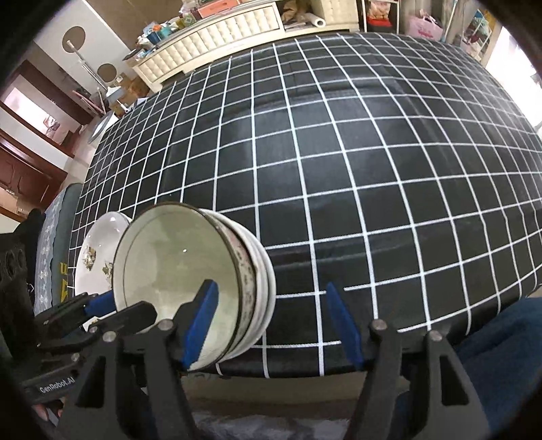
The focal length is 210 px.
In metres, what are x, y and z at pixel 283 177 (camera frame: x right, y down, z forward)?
(0.012, -0.056, 0.215)

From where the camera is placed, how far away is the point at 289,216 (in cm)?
20.1

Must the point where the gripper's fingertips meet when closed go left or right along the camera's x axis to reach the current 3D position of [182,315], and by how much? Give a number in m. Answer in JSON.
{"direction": "left", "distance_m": 0.041}

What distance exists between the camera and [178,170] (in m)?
0.266

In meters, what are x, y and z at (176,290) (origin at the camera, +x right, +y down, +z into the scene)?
(-0.077, 0.049, 0.150)

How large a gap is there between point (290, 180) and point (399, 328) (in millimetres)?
181

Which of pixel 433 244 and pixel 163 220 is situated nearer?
pixel 163 220

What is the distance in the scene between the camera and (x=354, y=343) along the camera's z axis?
6.9cm

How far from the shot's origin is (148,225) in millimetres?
128

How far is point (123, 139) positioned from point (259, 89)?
0.353 m

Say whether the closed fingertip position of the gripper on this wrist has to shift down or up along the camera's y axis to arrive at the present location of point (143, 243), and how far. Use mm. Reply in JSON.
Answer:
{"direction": "up", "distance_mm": 27}

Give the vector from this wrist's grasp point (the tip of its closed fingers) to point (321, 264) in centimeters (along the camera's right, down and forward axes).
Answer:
(4.3, -0.6, 5.1)

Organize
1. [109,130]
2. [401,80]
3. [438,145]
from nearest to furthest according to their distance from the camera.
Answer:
[438,145] < [401,80] < [109,130]

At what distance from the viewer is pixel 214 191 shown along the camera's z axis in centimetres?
23.5

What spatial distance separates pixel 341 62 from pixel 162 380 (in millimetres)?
426

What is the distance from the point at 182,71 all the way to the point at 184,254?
1.752 m

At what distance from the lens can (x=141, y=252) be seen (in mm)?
133

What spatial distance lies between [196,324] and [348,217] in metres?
0.158

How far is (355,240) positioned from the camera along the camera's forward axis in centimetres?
17.7

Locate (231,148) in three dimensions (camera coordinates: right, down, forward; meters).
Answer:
(-0.051, -0.105, 0.248)

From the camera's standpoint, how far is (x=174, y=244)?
141 mm

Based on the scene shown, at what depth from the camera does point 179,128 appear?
0.981 feet

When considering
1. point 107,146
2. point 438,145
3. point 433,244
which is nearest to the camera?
point 433,244

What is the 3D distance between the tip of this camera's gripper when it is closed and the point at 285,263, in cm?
6.1

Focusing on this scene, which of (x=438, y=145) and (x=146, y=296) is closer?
(x=146, y=296)

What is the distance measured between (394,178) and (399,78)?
0.208m
